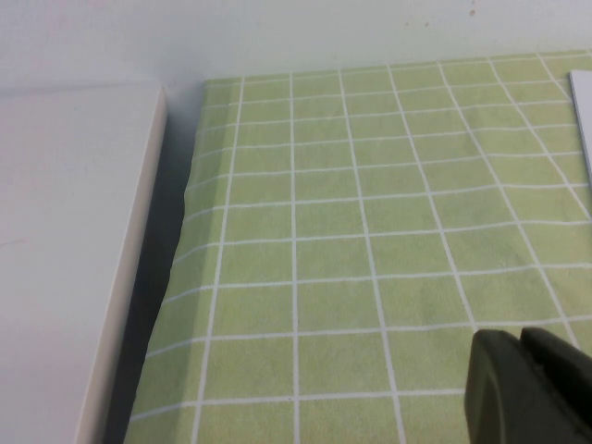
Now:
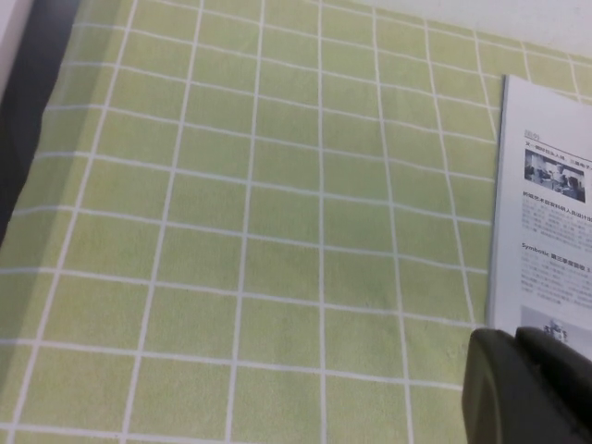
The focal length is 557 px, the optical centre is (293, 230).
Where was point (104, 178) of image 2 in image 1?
[239, 219]
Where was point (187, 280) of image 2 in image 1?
[324, 275]
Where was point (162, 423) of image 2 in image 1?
[329, 383]
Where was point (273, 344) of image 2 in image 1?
[417, 309]
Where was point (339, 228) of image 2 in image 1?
[453, 213]
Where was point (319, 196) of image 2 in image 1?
[427, 195]
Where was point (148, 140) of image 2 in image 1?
[268, 187]
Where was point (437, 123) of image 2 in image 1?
[524, 122]
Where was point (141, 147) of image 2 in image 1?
[264, 193]
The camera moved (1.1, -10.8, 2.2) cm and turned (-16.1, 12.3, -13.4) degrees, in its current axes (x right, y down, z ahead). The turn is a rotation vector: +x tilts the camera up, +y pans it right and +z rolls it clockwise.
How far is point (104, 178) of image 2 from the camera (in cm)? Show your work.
Same point in image 1: (239, 219)
Lens distortion: small
With the camera's turn undone = (239, 219) rotated by (16.1, -12.3, 13.4) degrees = (132, 25)
Shift in y = 25 − 178 = -153 px
Pixels from centre = 25 − 230 = -205 px
Depth = (focal length × move down − pixels from centre × move ahead) ÷ shift = (557 × (-10.8) − (-205) × 2.2) ÷ (-153) = (-6015.6 − (-451)) ÷ (-153) = -5564.6 ÷ (-153) = 36.4 cm
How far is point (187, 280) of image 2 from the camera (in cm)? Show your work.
Same point in image 1: (324, 275)
Lens distortion: small
With the camera's turn undone = (324, 275) rotated by (16.1, -12.3, 13.4) degrees = (211, 109)
Shift in y = 109 − 280 = -171 px
Pixels from centre = 109 − 230 = -121 px
Depth = (focal length × move down − pixels from centre × move ahead) ÷ shift = (557 × (-10.8) − (-121) × 2.2) ÷ (-171) = (-6015.6 − (-266.2)) ÷ (-171) = -5749.4 ÷ (-171) = 33.6 cm
